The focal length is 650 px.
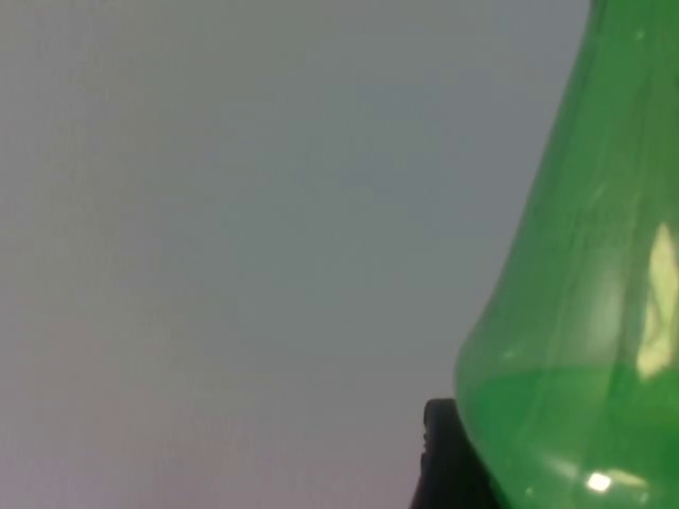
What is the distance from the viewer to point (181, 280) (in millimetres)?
216

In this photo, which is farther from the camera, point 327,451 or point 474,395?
point 327,451

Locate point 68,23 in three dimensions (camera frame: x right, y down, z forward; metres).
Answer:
(-0.082, -0.072, 0.195)

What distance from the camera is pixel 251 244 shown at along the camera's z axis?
218 mm

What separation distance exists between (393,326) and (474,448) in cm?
13.9

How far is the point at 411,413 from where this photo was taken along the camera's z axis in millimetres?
245

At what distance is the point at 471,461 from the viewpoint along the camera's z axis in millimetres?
92

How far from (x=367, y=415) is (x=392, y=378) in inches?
0.65

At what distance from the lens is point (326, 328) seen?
230 mm

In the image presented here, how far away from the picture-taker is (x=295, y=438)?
23.8 cm

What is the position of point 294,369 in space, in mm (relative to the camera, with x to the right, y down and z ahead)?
(-17, 37, 231)

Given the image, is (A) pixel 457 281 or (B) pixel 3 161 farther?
(A) pixel 457 281

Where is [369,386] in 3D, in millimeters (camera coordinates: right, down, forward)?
(10, 44, 239)

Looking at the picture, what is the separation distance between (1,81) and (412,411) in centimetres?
17.5

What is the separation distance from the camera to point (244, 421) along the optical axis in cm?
23.2

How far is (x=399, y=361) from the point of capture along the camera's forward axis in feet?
0.786

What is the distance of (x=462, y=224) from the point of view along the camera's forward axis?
23.5 cm

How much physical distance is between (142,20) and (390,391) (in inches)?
5.92

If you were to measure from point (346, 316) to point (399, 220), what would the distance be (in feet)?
0.128
